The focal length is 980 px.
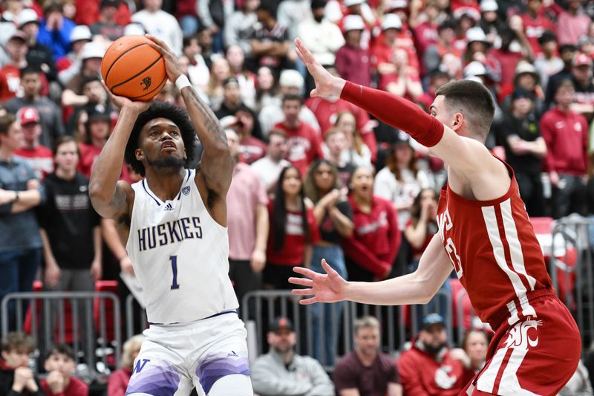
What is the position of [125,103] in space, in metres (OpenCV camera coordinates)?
(-1.12, -0.62, 6.44)

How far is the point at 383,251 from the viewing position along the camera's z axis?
38.8ft

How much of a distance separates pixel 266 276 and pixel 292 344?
4.02ft

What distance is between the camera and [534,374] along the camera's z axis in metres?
5.32

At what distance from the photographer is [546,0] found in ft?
71.7

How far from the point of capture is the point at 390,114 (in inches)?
202

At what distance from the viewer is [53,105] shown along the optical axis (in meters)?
12.9

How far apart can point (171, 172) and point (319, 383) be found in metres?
4.77

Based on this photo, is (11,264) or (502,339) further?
(11,264)

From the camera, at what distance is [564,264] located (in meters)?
12.0

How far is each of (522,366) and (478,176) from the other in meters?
1.05

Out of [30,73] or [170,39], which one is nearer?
[30,73]

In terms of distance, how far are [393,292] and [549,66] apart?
1385cm

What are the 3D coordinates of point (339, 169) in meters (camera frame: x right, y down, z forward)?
(0.56, -0.37, 12.81)

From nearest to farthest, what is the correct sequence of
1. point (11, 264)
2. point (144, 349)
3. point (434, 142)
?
1. point (434, 142)
2. point (144, 349)
3. point (11, 264)

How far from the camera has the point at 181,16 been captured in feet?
58.6

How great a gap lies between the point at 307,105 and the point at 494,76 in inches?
171

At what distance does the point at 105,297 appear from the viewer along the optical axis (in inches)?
436

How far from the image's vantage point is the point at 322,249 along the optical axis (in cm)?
1161

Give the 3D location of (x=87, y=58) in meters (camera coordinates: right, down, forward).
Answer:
(-2.83, -1.88, 13.26)

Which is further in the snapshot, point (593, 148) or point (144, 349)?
point (593, 148)

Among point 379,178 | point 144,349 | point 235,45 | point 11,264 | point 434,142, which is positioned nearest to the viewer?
point 434,142

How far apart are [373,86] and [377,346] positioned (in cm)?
704
